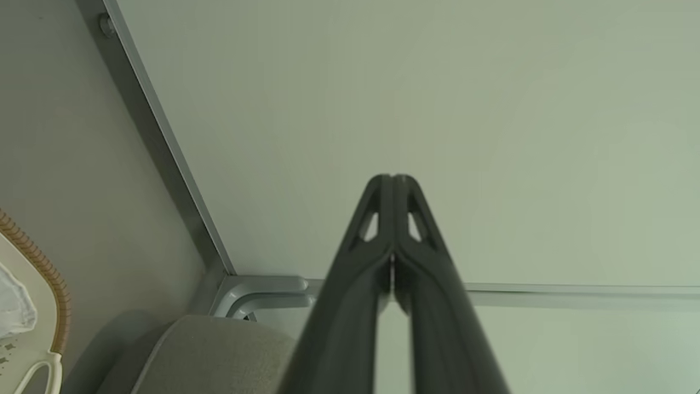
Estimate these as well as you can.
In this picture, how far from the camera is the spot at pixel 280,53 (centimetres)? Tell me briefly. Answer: The depth of the spot at pixel 280,53 is 58.7cm.
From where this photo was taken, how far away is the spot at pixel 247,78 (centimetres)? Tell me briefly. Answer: In camera coordinates, the spot at pixel 247,78 has a depth of 62.3cm.
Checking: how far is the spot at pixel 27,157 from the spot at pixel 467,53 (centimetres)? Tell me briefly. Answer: From the spot at pixel 27,157 to the spot at pixel 467,53 it is 58.9cm.
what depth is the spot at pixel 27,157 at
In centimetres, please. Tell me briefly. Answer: The spot at pixel 27,157 appears at a camera distance of 55.0cm.
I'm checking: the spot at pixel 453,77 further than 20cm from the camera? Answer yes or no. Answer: yes
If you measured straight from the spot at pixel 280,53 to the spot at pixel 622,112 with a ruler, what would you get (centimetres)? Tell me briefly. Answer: The Euclidean distance from the spot at pixel 280,53 to the spot at pixel 622,112 measures 49.3cm.
